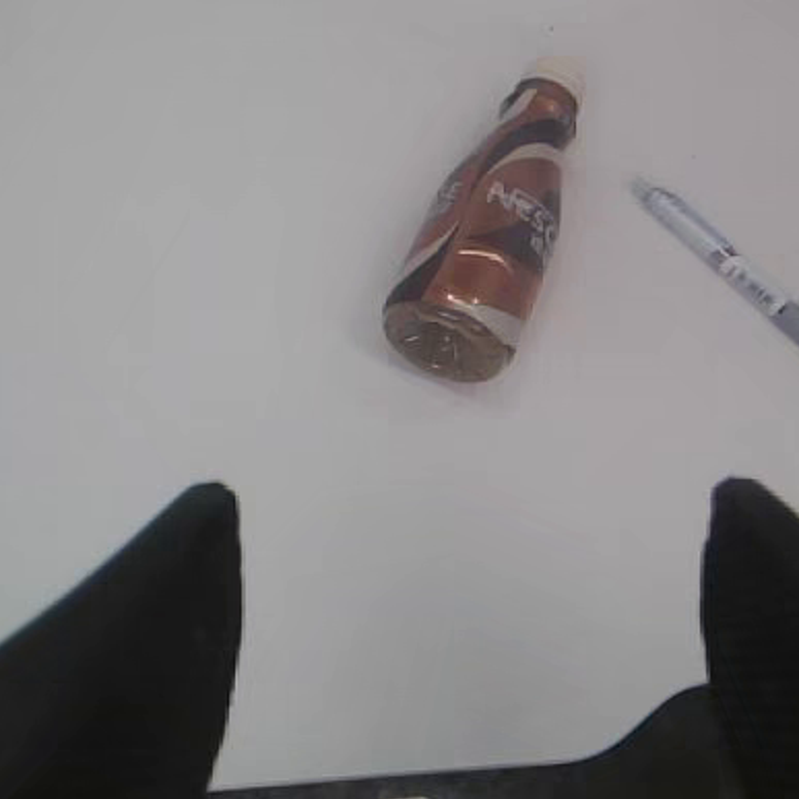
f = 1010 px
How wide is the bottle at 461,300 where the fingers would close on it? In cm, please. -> I'd put it at 5.3 cm.
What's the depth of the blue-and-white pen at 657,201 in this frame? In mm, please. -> Estimated at 499 mm.
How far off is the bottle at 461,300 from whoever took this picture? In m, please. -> I'd say 0.399 m.
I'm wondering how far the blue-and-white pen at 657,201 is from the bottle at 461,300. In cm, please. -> Close to 14.7 cm.
